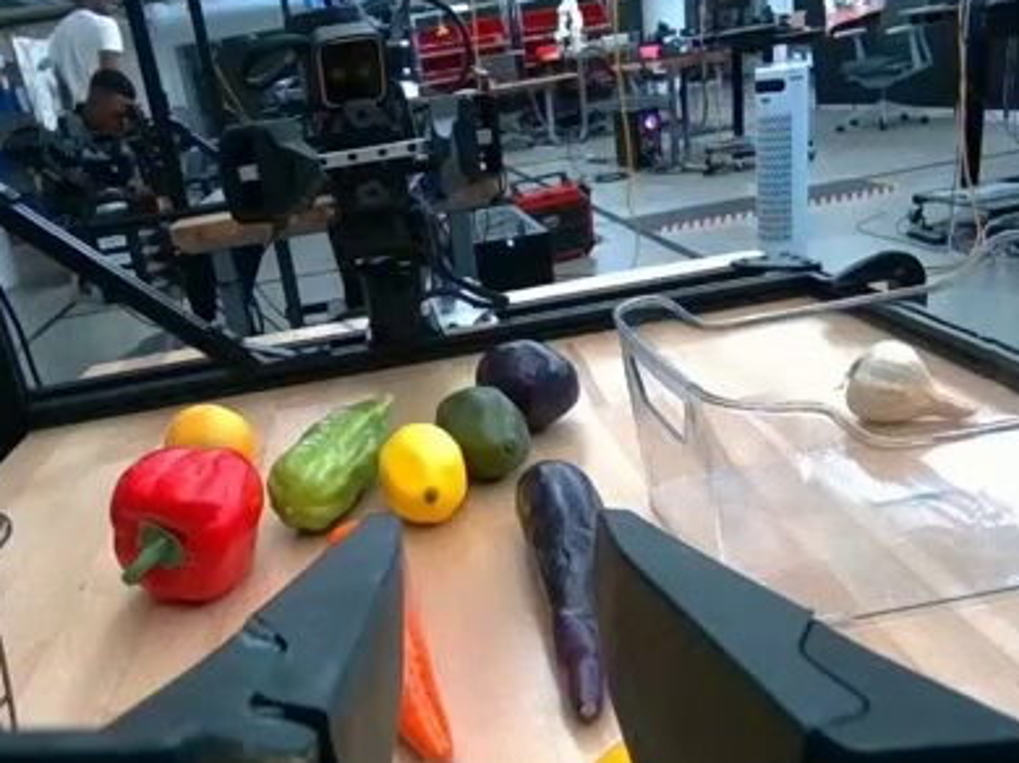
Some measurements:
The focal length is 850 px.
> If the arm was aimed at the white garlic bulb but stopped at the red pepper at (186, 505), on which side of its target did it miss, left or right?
left
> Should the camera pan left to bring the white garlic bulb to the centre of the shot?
no
